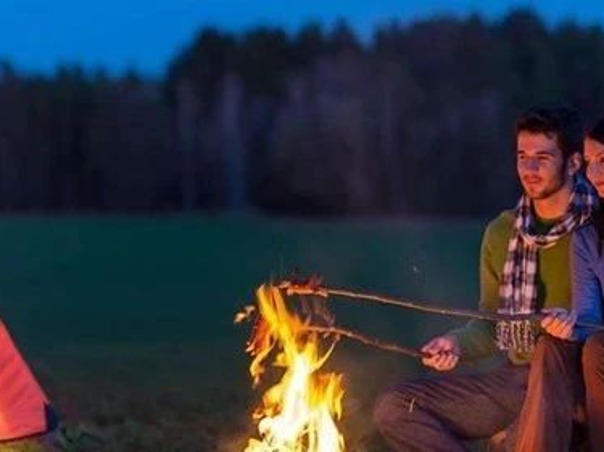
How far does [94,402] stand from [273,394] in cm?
512

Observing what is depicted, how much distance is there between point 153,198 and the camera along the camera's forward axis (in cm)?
5254

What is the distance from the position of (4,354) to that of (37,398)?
0.86ft

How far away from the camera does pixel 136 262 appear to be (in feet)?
107

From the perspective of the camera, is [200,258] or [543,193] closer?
[543,193]

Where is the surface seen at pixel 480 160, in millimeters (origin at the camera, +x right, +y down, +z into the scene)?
(5532, -2043, 44818)

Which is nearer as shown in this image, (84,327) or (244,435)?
(244,435)

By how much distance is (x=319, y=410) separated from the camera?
5113 millimetres

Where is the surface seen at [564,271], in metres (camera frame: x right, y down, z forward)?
(0.97, 0.17, 5.36)

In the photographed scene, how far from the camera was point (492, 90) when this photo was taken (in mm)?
49084

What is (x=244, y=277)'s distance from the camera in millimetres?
27101

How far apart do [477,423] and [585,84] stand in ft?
153

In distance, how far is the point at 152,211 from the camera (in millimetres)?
52163

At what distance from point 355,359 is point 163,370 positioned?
68.1 inches

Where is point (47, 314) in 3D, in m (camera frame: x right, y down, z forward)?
(-3.50, 1.22, 20.05)

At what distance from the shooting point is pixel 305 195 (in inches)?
1789

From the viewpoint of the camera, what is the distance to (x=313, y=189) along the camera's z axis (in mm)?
46188

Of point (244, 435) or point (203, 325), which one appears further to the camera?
point (203, 325)

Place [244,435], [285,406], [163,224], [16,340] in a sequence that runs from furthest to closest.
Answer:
[163,224] → [16,340] → [244,435] → [285,406]

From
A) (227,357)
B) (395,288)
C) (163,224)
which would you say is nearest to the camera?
(227,357)

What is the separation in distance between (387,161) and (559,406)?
4321 cm

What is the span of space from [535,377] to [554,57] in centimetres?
4888

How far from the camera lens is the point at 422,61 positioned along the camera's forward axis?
52.8 m
